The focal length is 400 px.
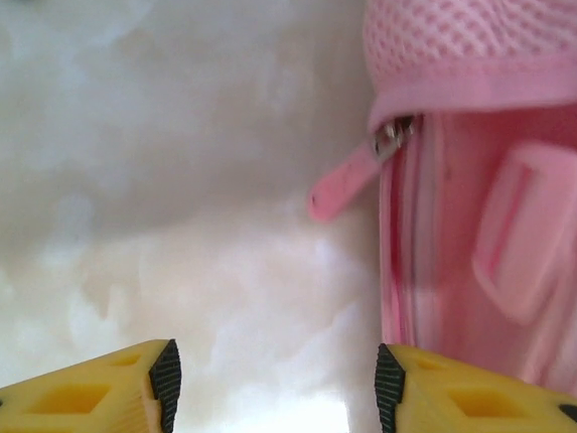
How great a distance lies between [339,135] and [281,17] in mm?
41

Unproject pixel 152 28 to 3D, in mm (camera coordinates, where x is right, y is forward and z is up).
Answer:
(-42, 119, 57)

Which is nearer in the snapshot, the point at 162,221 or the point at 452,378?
the point at 452,378

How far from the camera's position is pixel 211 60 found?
122 millimetres

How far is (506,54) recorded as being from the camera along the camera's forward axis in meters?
0.074

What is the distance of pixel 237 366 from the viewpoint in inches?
5.35

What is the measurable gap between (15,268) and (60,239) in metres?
0.018

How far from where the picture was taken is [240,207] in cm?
12.9

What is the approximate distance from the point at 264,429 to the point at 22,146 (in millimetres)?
124

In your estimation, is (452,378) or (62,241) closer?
(452,378)

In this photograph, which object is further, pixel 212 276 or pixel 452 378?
pixel 212 276

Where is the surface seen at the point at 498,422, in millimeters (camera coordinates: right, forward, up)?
(31, 60, -31)

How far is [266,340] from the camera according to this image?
136mm

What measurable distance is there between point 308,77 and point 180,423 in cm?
12.5

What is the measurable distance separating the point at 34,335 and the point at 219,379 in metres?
0.063

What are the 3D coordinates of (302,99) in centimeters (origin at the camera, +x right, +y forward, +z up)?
(0.4, 12.7, 3.7)

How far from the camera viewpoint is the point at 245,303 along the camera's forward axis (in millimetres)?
133

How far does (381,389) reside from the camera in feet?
0.300

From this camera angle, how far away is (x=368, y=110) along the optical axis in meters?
0.129

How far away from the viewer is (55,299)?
126mm
